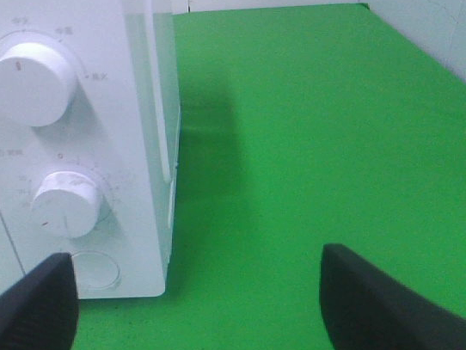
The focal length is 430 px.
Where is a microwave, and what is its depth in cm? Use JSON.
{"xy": [48, 114], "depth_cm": 20.8}
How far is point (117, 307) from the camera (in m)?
0.310
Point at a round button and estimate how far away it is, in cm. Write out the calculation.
Location: (31, 80)
Endpoints: (11, 119), (51, 48)
Apparent span = sqrt((51 - 11)**2 + (119 - 48)**2) = 81 px
Real span ~ 4.0 cm
Depth = focal length * real span / apparent span = 430 * 4.0 / 81 = 21.2 cm
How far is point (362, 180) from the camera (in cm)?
44.0
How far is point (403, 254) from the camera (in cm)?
35.1
